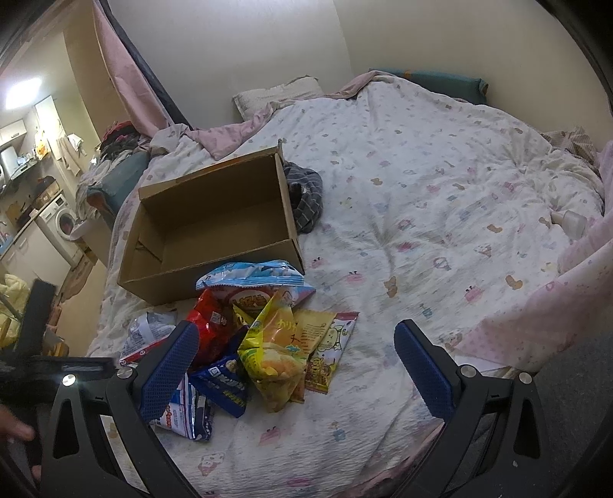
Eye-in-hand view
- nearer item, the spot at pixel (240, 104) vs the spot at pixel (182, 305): The spot at pixel (182, 305)
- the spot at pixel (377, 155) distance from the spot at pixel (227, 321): 19.0 in
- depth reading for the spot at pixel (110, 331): 13.4 in
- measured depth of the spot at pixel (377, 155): 19.7 in
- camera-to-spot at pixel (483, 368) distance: 5.6 in
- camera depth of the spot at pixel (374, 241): 13.7 in
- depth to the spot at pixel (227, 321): 9.3 in
